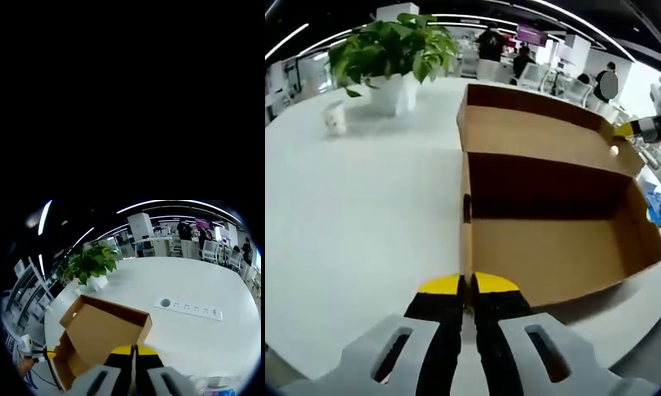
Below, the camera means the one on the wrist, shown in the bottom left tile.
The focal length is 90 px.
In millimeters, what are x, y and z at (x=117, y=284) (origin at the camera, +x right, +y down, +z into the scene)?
(-113, -135, 541)

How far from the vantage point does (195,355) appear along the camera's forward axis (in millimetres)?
165

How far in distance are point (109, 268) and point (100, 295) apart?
0.599 ft

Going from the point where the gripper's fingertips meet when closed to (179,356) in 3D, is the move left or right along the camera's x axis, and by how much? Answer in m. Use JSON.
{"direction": "right", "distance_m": 0.115}

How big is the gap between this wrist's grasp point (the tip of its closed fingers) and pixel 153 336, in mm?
141

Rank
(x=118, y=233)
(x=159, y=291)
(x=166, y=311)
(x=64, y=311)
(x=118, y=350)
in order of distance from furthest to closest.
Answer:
1. (x=118, y=233)
2. (x=64, y=311)
3. (x=159, y=291)
4. (x=166, y=311)
5. (x=118, y=350)

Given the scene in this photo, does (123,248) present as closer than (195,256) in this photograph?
No

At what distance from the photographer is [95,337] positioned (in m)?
0.184

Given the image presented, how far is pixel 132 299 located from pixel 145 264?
1.376 feet

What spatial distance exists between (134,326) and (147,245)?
4543mm

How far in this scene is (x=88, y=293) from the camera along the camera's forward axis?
590 mm

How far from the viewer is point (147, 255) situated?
3.365m

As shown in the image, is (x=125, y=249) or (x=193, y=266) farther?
(x=125, y=249)

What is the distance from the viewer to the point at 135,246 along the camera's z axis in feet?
9.845

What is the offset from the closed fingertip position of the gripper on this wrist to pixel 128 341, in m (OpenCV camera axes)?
(-0.023, 0.016, 0.028)

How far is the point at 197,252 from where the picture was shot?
1.563 meters

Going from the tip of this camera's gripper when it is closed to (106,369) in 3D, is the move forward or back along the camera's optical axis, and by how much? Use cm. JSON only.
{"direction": "back", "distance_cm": 7.3}

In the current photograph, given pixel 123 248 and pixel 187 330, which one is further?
pixel 123 248

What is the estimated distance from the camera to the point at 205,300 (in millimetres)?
270

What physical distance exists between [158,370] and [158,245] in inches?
120.58

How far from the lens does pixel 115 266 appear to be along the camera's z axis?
461mm

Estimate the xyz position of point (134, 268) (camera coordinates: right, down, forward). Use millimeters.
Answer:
(4, -288, 642)

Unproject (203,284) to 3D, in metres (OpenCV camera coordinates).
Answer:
(0.361, -0.108, 0.333)

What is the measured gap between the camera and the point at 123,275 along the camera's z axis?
603mm

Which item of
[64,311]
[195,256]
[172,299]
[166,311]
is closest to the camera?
[166,311]

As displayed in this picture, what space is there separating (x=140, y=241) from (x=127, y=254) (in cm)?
198.1

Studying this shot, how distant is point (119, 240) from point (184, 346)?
6359 millimetres
